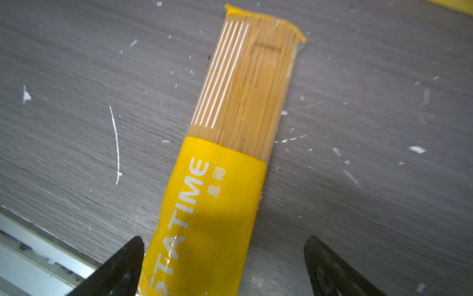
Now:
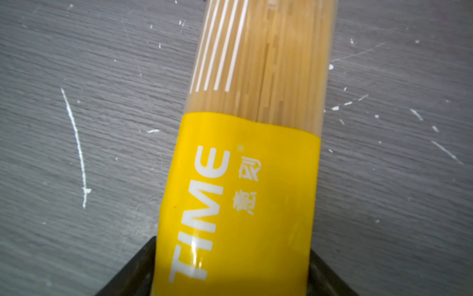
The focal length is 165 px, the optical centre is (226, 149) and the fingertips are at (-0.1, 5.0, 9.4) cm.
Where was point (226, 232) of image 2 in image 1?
[201, 205]
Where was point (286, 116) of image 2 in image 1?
[245, 147]
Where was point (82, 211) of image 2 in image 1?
[115, 186]
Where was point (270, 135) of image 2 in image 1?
[233, 157]
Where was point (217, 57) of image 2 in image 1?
[209, 107]
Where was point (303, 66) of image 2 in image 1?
[259, 119]
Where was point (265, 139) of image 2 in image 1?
[230, 159]
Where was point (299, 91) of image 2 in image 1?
[255, 134]
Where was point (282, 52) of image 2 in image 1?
[248, 109]
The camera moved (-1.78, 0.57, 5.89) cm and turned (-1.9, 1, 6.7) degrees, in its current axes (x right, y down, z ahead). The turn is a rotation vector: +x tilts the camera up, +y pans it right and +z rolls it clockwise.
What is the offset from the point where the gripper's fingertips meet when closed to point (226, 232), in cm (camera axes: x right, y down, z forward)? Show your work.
Same point in image 1: (201, 205)
Lens distortion: small
With the camera's turn undone = (201, 205) rotated by (1.9, -1, -6.7) degrees = (205, 202)
Disparity in y = 202 - 232 = -30 px
Pixels from centre = 202 - 149 = 53 px
Depth = (focal length * move down - pixels from centre * move ahead) / disparity = (165 * 0.57 - 53 * 5.89) / (-30) = (94.05 - 312.17) / (-30) = -218.12 / (-30) = 7.3 cm
Right of the camera: about 0.0 cm
Down from the camera: about 3.4 cm
From the fingertips = (right, down, depth) - fingertips = (0.0, 3.4, 7.3) - (-0.1, 5.0, 9.4) = (0.1, -1.6, -2.1) cm
Is that point where the fingertips would close? no
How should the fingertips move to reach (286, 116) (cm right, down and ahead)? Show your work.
Same point in image 1: (245, 147)
Lens distortion: small
With the camera's turn undone = (245, 147) rotated by (1.9, -1, -6.7) degrees = (241, 140)
Disparity in x = 241 - 286 = -45 px
Pixels from centre = 241 - 226 = 15 px
Depth = (focal length * move right - pixels from centre * move ahead) / disparity = (165 * (-1.78) - 15 * 5.89) / (-45) = (-293.7 - 88.35) / (-45) = -382.05 / (-45) = 8.5 cm
Right of the camera = (x - centre x) * depth / focal length = (286 - 226) * 8.5 / 165 = 3.1 cm
Down from the camera = (y - centre y) * depth / focal length = (116 - 149) * 8.5 / 165 = -1.7 cm
From the fingertips = (right, down, depth) - fingertips = (3.1, -1.7, 8.5) - (-0.1, 5.0, 9.4) = (3.2, -6.7, -0.9) cm
Is that point where the fingertips would close? no
